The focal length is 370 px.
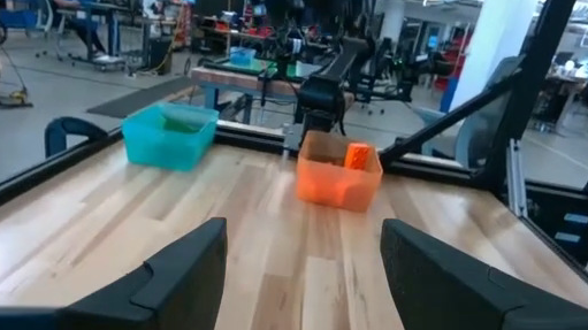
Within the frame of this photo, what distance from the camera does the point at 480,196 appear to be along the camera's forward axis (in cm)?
73.0

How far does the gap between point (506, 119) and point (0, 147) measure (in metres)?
3.215

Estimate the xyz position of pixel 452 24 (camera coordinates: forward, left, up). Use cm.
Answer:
(415.7, -172.8, 153.1)

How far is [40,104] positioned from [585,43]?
593.2 centimetres

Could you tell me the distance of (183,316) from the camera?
0.217ft

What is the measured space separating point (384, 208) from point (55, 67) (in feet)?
19.539

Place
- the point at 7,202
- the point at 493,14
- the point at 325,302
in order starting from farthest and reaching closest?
the point at 493,14 → the point at 7,202 → the point at 325,302

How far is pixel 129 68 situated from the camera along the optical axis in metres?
5.294

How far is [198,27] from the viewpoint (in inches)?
190.63

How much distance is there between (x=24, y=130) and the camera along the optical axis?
3.033m

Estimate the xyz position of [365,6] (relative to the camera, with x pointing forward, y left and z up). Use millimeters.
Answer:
(571, -107, 239)

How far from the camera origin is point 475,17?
4.152m

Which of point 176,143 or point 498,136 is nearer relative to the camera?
point 176,143

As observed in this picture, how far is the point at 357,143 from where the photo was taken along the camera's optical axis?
0.689m

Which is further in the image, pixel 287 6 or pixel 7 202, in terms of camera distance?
pixel 287 6

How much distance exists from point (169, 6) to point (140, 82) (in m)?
1.099

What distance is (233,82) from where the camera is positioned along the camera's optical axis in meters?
1.814

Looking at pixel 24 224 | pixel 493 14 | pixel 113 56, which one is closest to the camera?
pixel 24 224

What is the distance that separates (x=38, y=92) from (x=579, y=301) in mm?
4966

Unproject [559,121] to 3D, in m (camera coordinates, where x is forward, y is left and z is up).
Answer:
(4.737, -3.286, 0.539)

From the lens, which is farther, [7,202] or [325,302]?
[7,202]

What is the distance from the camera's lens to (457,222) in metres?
0.594

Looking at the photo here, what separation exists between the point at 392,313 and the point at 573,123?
224.23 inches
